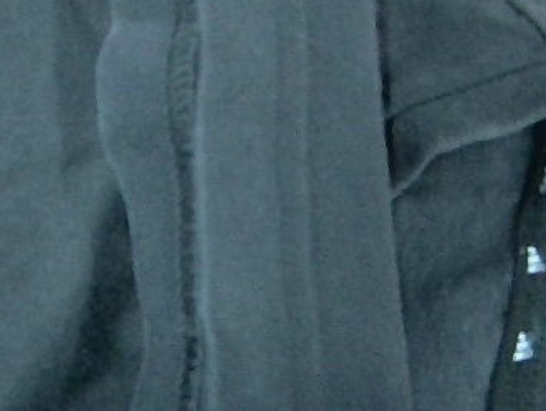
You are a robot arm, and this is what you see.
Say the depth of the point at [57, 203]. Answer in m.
0.143

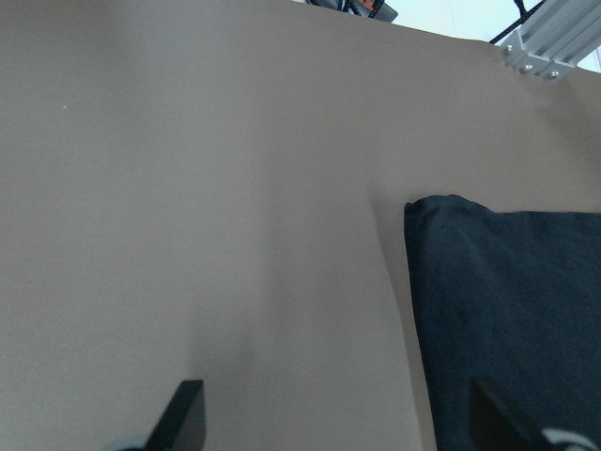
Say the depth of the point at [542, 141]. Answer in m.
0.360

